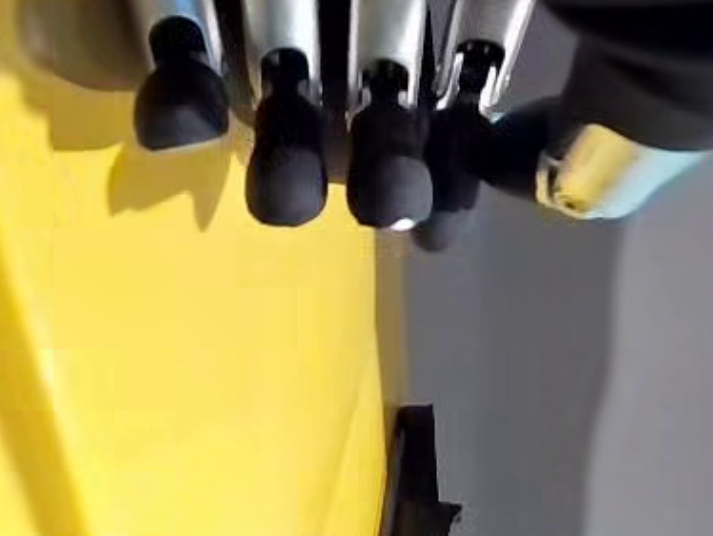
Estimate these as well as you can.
1. From the camera, how far is the spot at [138, 178] (millimetres)?
113mm
2. Report the depth value at the spot at [88, 348]. Measure in millimetres.
101mm
3. Looking at this photo, what's the depth of the spot at [42, 393] (millimetres)?
100mm
